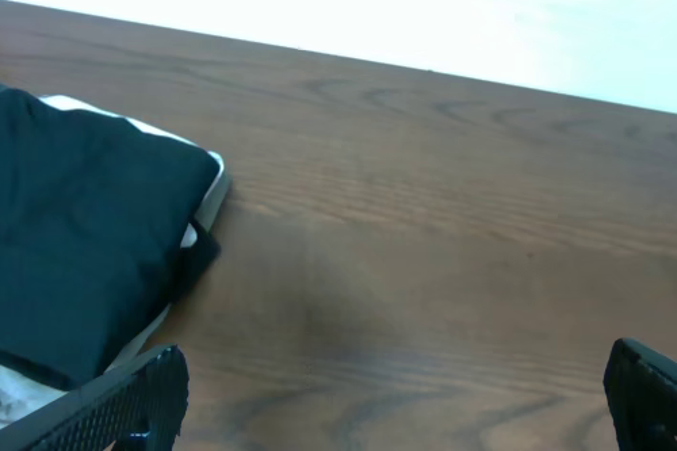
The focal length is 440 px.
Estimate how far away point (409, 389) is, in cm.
38.7
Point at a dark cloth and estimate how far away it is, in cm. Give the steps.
Position in the image: (79, 191)
Edge pixels: (10, 366), (96, 113)
Size in the image = sqrt((96 - 10)^2 + (366 - 113)^2) = 267 px
True size: about 18.9 cm
Depth = focal length * true size / size in the image = 440 * 18.9 / 267 = 31.1 cm
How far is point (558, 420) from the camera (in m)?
0.394
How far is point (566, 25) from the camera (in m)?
0.681
